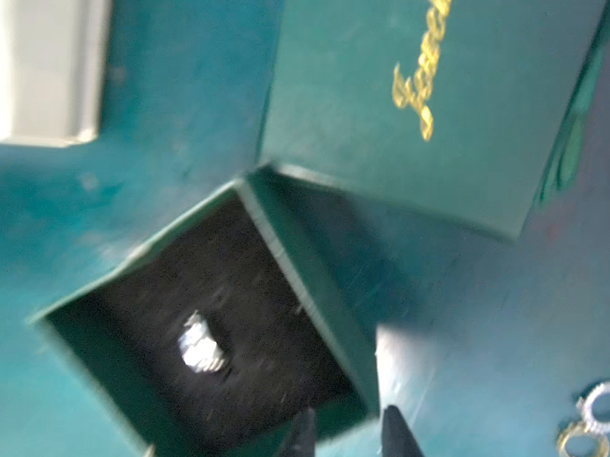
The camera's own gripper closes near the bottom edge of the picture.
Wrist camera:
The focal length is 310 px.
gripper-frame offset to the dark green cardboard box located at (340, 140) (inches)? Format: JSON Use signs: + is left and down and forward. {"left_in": 0.2, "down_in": -3.0, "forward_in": 1.3}
